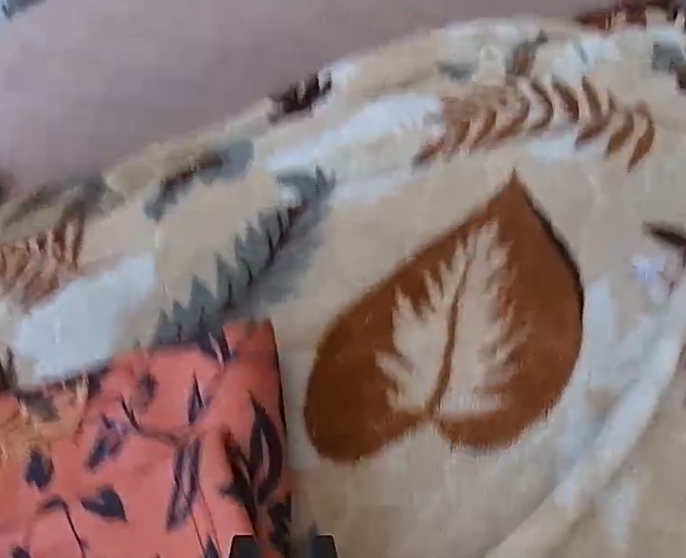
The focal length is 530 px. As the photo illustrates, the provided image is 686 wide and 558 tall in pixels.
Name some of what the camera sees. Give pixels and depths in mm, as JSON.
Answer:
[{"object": "blanket", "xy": [565, 457], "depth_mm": 170}]

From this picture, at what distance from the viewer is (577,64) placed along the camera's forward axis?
0.371 metres

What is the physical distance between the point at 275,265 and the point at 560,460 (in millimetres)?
174

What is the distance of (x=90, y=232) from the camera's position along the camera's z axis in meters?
0.366

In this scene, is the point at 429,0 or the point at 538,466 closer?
the point at 538,466

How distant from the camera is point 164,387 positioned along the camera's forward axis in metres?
0.205

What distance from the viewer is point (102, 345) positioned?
0.889ft

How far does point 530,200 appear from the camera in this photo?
0.891 ft

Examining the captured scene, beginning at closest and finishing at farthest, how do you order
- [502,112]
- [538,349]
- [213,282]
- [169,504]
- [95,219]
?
[169,504]
[538,349]
[213,282]
[502,112]
[95,219]

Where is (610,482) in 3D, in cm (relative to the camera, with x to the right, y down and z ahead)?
(9.6, 6.4, 15.8)

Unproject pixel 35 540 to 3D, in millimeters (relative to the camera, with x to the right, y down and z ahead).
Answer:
(-120, 97, 161)

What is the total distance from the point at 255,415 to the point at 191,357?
0.151ft

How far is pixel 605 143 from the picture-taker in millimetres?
287

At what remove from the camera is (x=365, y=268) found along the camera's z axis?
26.4 cm

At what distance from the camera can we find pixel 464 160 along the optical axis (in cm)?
30.8

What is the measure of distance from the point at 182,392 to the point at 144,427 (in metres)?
0.022

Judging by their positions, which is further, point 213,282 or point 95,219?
point 95,219

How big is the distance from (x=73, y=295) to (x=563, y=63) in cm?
39.9
